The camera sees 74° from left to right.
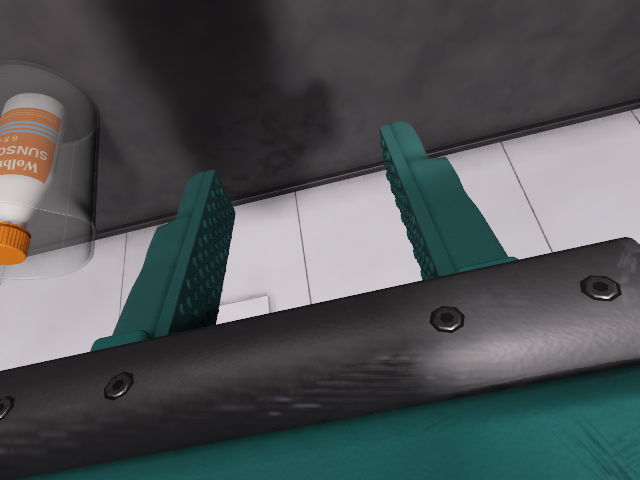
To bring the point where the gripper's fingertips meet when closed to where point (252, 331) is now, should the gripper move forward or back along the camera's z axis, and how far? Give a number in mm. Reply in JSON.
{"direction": "back", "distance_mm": 84}

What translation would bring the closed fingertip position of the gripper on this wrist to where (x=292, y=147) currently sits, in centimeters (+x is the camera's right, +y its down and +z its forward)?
(-2.5, -8.1, 33.0)

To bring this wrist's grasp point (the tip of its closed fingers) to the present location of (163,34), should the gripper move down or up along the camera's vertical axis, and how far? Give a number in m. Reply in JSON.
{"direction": "up", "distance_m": 0.142}

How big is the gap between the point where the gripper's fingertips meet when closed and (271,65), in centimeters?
27.1

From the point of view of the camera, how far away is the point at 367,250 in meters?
0.486

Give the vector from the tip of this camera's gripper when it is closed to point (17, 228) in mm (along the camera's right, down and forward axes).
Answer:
(-218, 16, 163)

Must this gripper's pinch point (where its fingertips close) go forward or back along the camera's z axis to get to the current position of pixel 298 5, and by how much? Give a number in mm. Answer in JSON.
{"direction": "forward", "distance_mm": 188}

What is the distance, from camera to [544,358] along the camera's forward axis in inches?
2.04

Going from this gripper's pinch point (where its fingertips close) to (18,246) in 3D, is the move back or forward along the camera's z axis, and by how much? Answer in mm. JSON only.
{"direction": "forward", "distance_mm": 158}

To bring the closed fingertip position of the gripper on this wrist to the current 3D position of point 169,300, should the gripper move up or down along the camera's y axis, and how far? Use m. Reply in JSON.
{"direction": "down", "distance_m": 0.038}

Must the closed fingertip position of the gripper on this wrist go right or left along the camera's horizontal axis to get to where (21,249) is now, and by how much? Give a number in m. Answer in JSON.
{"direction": "left", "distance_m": 0.213}

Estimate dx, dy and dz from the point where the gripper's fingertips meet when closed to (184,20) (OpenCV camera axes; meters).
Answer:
(-0.101, -0.150, 0.185)

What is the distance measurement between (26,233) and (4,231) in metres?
0.017

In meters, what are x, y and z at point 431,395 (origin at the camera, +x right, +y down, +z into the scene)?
(0.014, 0.019, 0.052)

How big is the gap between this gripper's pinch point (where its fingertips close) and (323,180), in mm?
382

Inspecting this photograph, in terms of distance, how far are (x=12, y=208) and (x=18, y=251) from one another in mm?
35

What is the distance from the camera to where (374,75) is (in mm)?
410

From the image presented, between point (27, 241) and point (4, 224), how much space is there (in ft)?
0.062

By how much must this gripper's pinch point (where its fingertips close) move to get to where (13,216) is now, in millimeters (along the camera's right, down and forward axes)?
(-223, 7, 166)

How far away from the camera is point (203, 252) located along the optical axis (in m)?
0.120
